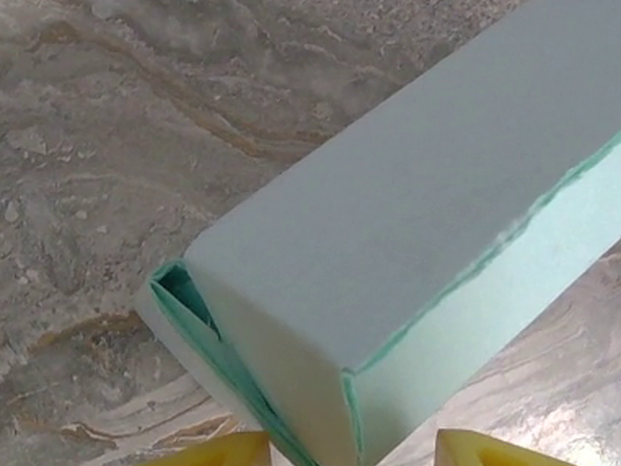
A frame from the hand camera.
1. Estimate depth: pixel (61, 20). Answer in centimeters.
About 19.4 cm.
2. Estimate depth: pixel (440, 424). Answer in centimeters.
I'd estimate 20.4 cm.
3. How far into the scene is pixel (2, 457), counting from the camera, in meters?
Around 0.172 m.
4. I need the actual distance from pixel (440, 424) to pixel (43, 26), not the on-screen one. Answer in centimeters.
They're about 17.3 cm apart.
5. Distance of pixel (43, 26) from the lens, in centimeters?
Depth: 19.2 cm.
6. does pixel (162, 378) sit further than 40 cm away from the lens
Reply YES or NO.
NO
